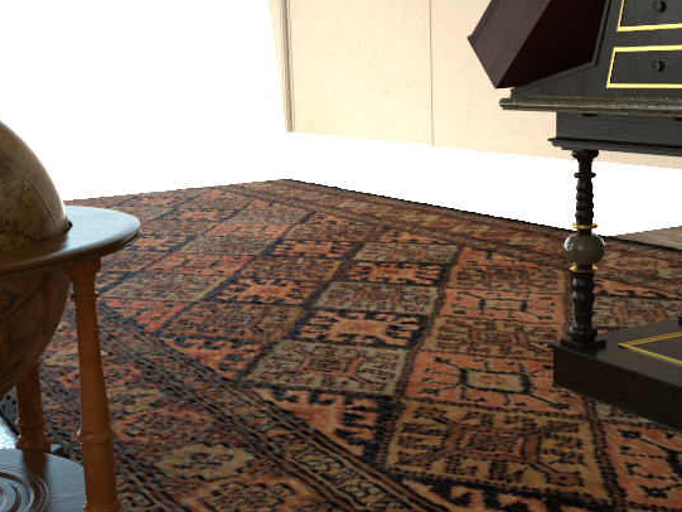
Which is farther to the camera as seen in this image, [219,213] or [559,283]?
[219,213]

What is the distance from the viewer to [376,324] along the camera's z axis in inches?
224

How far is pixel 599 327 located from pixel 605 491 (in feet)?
6.86

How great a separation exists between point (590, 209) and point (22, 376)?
96.0 inches

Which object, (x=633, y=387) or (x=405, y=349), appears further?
(x=405, y=349)

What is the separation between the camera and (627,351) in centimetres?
441

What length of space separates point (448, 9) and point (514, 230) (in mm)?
7579

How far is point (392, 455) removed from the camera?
385cm

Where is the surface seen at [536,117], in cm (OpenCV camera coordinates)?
(239, -169, 1395)

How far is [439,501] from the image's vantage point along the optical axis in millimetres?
3446

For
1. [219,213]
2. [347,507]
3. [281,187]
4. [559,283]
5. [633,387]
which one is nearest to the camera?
[347,507]

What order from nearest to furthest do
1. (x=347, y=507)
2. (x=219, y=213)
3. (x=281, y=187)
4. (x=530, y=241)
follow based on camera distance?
1. (x=347, y=507)
2. (x=530, y=241)
3. (x=219, y=213)
4. (x=281, y=187)

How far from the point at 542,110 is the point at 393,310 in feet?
6.57

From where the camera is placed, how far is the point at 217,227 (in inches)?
360

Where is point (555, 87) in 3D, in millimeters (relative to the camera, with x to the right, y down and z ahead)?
(791, -622, 4209)

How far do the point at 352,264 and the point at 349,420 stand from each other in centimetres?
318

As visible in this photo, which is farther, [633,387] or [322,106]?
[322,106]

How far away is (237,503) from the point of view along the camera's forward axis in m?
3.46

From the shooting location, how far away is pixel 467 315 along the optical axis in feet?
19.2

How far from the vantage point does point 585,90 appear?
13.3ft

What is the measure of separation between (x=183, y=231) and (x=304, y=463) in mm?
5420

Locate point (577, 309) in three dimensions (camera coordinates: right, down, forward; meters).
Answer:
(0.94, 0.21, 4.48)

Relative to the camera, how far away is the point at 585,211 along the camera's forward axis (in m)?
4.41
